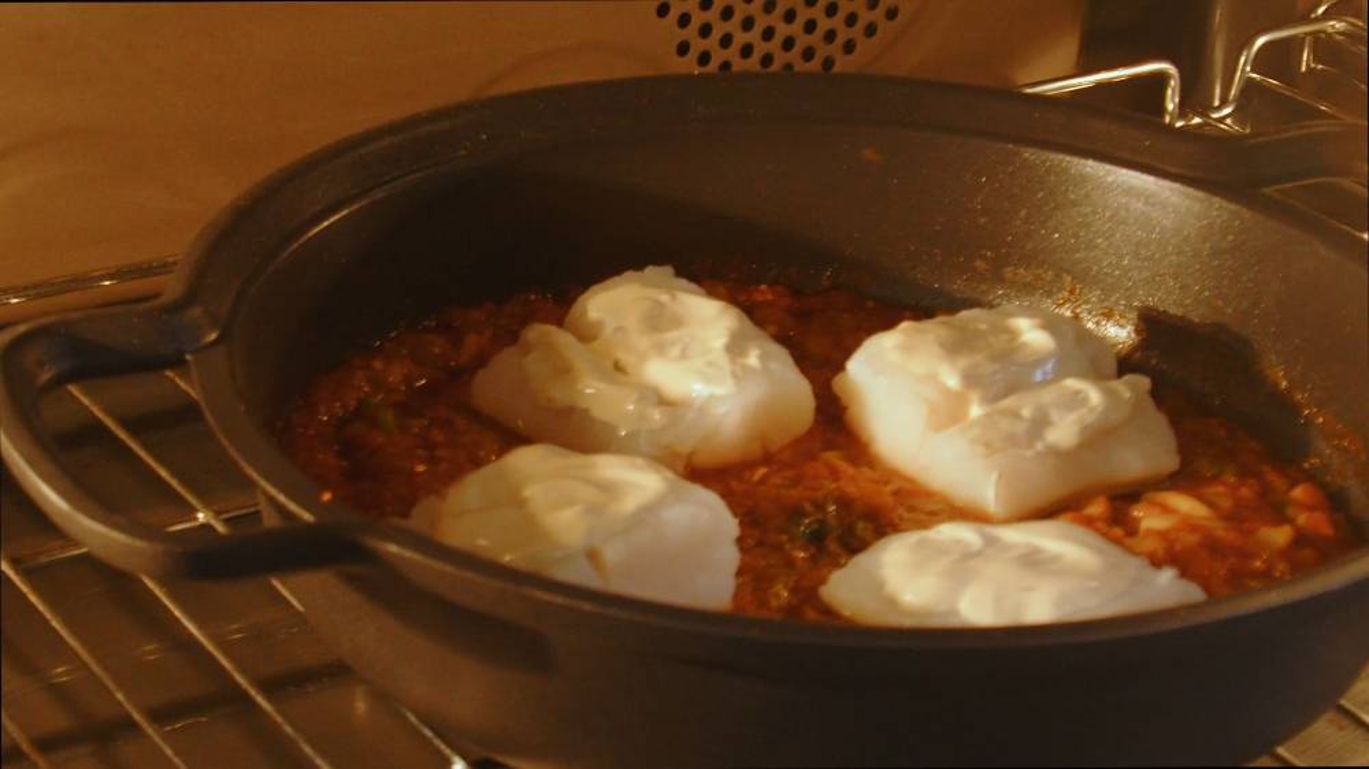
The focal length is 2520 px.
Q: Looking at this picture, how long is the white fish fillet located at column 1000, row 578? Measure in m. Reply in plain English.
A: Along its longest axis, the white fish fillet located at column 1000, row 578 measures 0.080 m.
